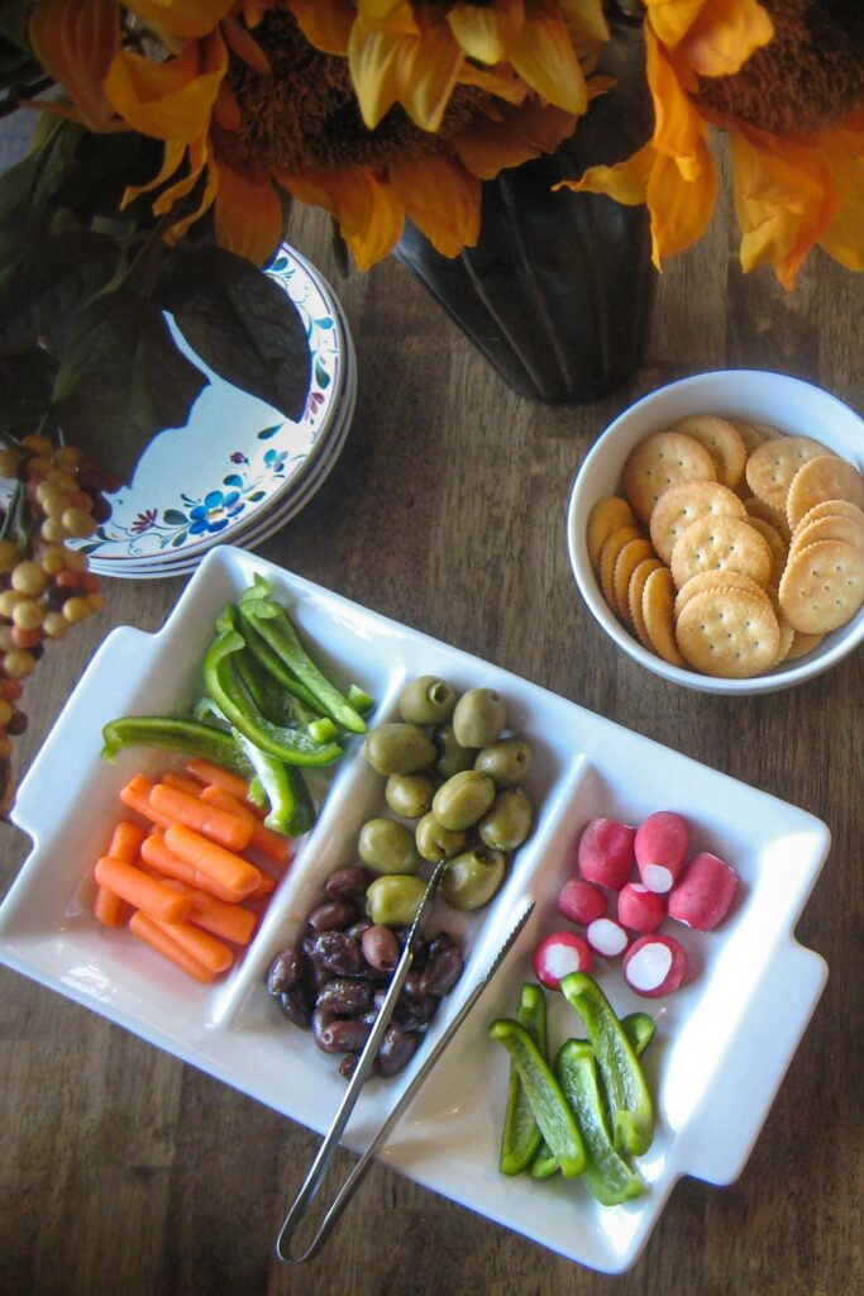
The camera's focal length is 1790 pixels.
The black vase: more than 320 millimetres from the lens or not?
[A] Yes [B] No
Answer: A
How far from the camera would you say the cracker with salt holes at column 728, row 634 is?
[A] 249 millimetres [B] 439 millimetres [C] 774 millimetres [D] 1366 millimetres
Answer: C
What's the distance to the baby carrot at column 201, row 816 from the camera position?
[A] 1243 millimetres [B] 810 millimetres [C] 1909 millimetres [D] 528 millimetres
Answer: B
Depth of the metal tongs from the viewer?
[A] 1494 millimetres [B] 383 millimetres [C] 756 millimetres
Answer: C
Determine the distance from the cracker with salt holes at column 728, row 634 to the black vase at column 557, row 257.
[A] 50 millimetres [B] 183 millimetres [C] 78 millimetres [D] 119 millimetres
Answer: B
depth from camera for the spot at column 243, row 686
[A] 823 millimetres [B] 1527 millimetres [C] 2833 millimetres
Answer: A
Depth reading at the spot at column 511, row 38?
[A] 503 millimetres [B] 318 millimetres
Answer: A
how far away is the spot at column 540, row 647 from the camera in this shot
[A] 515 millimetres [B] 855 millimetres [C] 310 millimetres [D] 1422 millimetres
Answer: B
